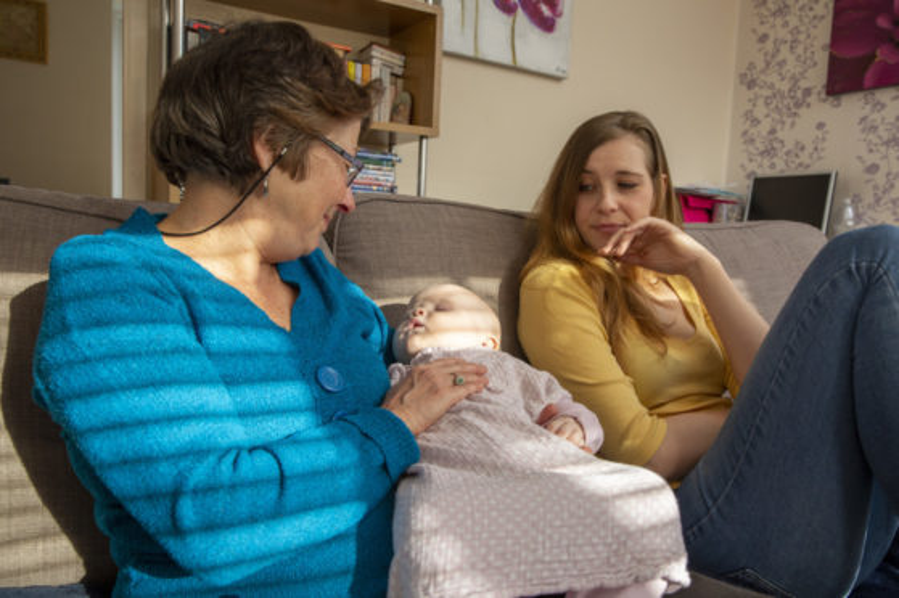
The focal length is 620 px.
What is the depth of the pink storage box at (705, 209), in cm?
331.4
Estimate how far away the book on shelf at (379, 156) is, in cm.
247.1
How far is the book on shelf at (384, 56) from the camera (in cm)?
243.0
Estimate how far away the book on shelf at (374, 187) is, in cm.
246.3
